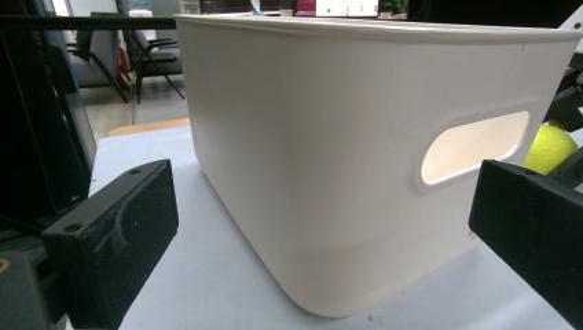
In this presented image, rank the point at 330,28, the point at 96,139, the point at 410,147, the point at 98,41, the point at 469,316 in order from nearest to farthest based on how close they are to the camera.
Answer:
1. the point at 330,28
2. the point at 410,147
3. the point at 469,316
4. the point at 96,139
5. the point at 98,41

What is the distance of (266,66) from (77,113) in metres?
1.411

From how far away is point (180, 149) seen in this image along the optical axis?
14.08 inches

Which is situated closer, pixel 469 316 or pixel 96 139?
pixel 469 316

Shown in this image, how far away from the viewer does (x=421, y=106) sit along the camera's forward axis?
10.9cm

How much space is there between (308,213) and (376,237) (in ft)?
0.113

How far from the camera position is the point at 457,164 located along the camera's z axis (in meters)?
0.229

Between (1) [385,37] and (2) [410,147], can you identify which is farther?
(2) [410,147]

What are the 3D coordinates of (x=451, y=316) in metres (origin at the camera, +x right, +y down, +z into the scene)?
(0.092, 0.087, 0.167)

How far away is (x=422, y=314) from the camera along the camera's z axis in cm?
16.9

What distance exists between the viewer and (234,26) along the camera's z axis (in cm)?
13.5

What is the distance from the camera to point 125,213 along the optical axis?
6.5 cm

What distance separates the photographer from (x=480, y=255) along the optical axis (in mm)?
211

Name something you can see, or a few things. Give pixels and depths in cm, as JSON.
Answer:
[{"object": "white bin", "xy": [330, 165], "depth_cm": 11.0}, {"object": "tennis ball", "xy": [549, 146], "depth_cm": 25.5}]

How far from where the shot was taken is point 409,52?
0.095 meters

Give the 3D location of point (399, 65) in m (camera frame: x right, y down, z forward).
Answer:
(0.036, -0.032, 0.096)

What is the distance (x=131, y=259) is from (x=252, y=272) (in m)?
0.135

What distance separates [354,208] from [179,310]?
11.9cm
